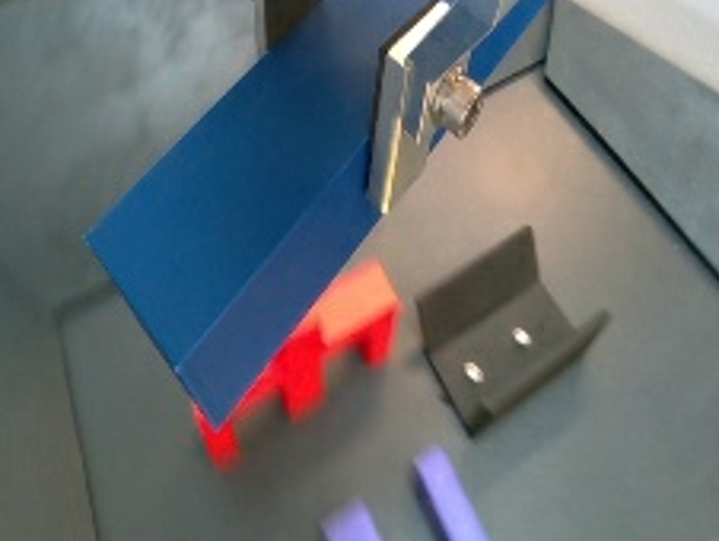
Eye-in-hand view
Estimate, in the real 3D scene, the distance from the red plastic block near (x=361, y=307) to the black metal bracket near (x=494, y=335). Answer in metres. 0.133
